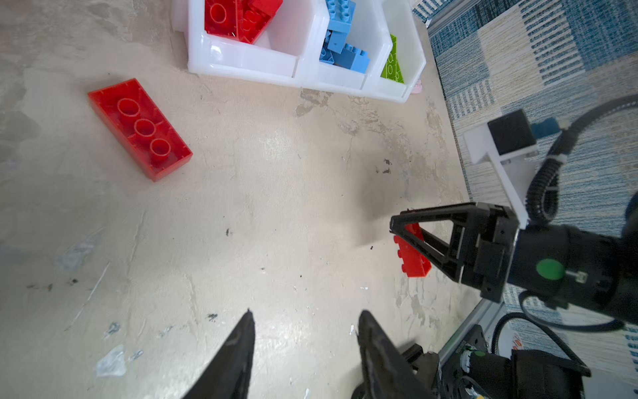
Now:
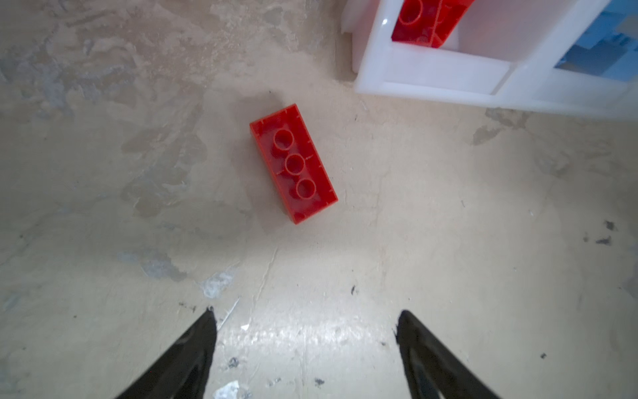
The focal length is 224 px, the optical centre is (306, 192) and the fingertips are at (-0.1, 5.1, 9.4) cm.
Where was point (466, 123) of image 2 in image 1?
[289, 102]
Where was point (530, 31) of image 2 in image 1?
[300, 37]
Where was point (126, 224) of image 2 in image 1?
out of view
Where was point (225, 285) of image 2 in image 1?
[88, 254]
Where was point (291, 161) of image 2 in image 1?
[140, 126]
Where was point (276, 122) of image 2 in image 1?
[118, 94]
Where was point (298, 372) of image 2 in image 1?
[190, 314]
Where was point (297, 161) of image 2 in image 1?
[147, 126]
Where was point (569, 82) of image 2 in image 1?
[333, 71]
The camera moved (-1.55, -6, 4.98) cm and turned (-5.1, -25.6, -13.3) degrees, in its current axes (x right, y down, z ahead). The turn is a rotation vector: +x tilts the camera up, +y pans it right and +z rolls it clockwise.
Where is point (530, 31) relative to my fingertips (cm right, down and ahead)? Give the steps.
Match in image 1: (300, 37)
Lens distortion: small, but non-square pixels can throw off triangulation
Depth: about 14.4 cm
Right of the camera: about 14.5 cm
Down from the camera: about -9.7 cm
Offset = (right, down, depth) - fingertips = (14.5, -9.7, 14.4) - (-0.1, 5.1, 9.4) = (14.6, -14.8, 5.0) cm
Between the fingers? no
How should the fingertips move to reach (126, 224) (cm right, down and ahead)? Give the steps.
Match in image 1: out of view, so can't triangulate
Depth: about 13.7 cm
Right of the camera: about -11.0 cm
Down from the camera: about 1.8 cm
Offset = (right, down, depth) - fingertips = (-11.0, 1.8, 13.7) - (-0.1, 5.1, 9.4) = (-10.9, -3.3, 4.3) cm
Between the fingers? no
